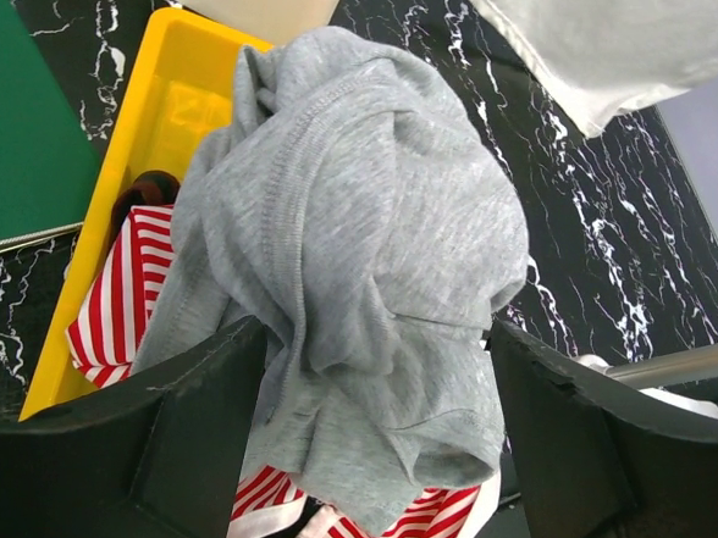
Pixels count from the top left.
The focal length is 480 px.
Toward which side of the frame must the grey garment at pixel x=351, y=214 be moved to get to the yellow bin at pixel x=180, y=92? Say left or right.
=> left
On screen, must the yellow bin at pixel x=180, y=92 move down or up to reach the grey garment at pixel x=351, y=214?
=> down
Does the yellow bin at pixel x=180, y=92 lie closer to the camera than the grey garment at pixel x=351, y=214, or farther from it?
=> farther
